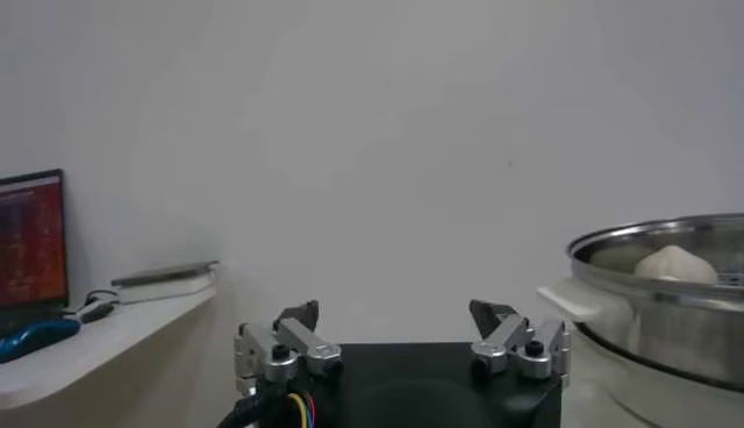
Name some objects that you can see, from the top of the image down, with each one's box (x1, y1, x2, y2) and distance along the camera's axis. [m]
laptop: [0, 170, 69, 337]; 0.677 m
metal steamer pot: [538, 214, 744, 392]; 0.262 m
white steamed bun: [635, 245, 717, 284]; 0.401 m
blue computer mouse: [0, 319, 80, 363]; 0.446 m

